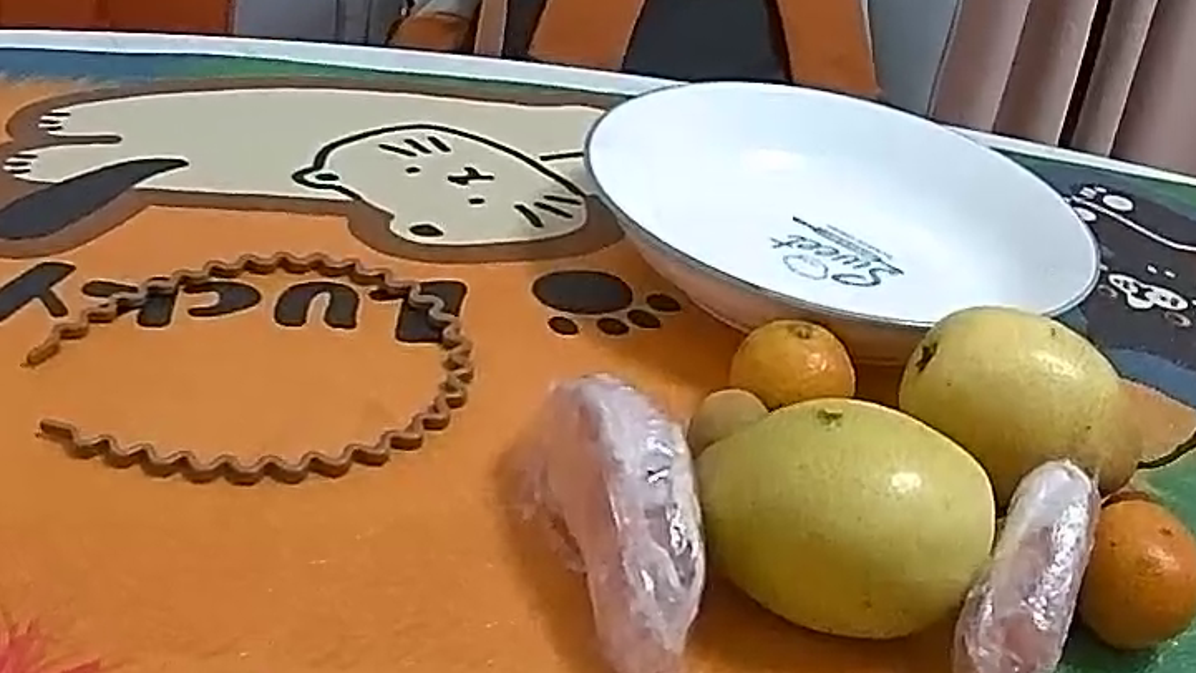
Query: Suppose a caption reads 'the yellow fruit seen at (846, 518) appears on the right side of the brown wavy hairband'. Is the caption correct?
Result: yes
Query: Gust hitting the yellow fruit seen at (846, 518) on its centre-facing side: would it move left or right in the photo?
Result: right
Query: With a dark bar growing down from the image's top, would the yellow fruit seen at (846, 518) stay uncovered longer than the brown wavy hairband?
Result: yes
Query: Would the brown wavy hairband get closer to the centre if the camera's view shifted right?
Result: no
